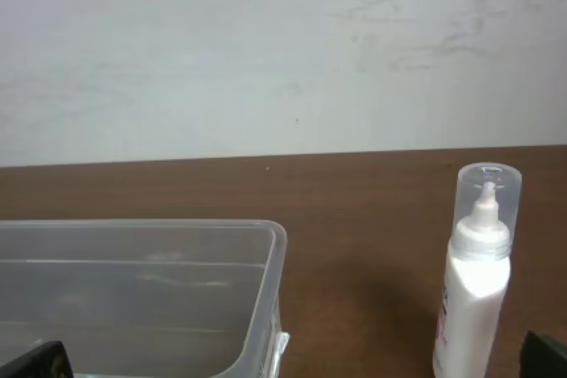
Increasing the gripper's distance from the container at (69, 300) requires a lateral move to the right.
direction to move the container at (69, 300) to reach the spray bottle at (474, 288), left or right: right
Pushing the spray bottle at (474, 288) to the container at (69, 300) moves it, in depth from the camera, farther
